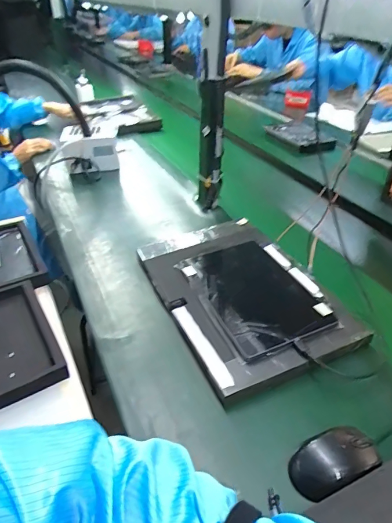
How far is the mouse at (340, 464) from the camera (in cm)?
45.3
